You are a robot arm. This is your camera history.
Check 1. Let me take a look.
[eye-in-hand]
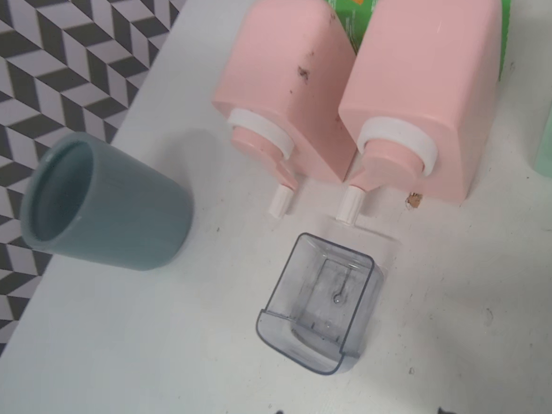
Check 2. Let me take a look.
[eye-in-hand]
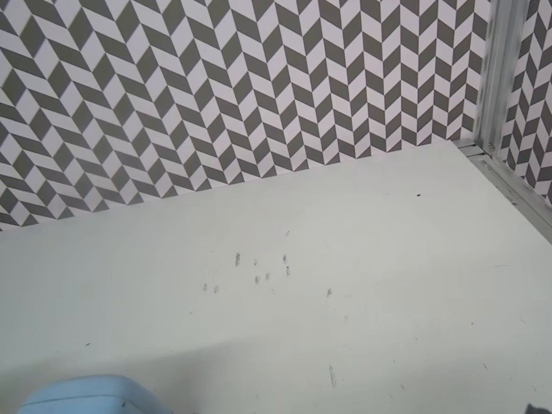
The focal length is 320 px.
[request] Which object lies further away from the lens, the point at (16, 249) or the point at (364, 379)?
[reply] the point at (16, 249)
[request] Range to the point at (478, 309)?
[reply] 22.7cm
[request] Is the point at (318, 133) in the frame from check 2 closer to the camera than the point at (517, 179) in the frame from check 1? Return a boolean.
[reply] false
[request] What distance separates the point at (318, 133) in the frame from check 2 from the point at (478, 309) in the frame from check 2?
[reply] 32.7cm
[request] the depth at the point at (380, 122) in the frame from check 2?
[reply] 47.4cm
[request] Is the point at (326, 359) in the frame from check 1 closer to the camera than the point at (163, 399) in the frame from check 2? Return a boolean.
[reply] true
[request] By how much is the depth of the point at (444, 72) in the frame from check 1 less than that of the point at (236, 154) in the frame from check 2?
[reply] 37.7cm
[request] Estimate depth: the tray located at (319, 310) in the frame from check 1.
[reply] 18.9cm
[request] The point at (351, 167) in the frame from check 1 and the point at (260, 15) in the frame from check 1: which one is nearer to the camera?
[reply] the point at (260, 15) in the frame from check 1
